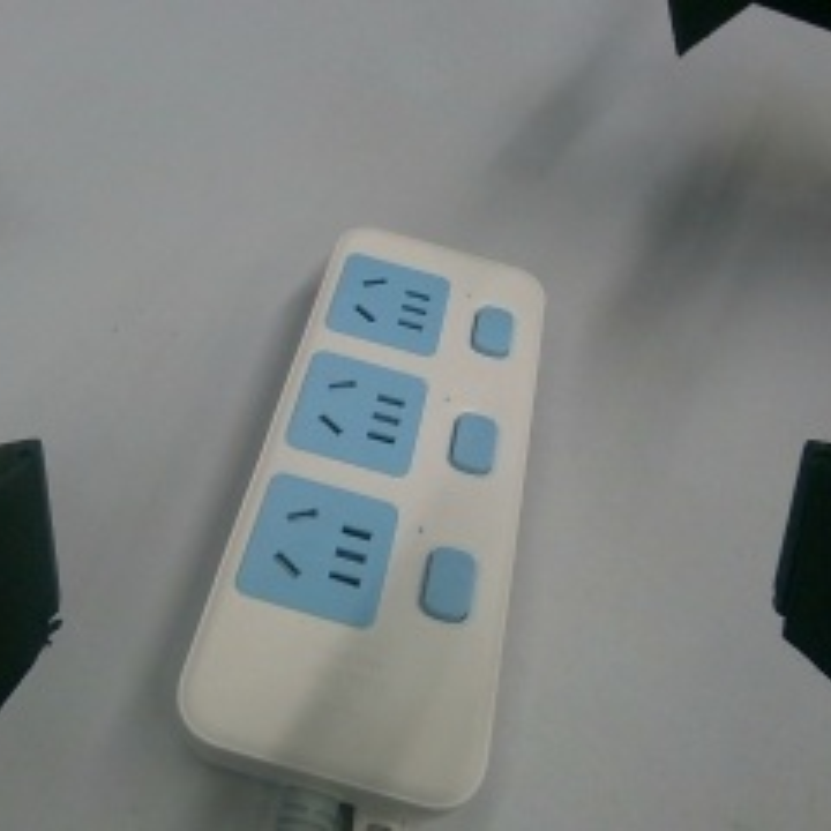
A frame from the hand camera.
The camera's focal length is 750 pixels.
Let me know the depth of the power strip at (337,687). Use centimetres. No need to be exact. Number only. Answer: 17
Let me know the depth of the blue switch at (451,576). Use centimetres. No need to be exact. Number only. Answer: 19
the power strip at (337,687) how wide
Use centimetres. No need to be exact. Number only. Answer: 7
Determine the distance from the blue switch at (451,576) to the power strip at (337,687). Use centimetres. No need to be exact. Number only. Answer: 4
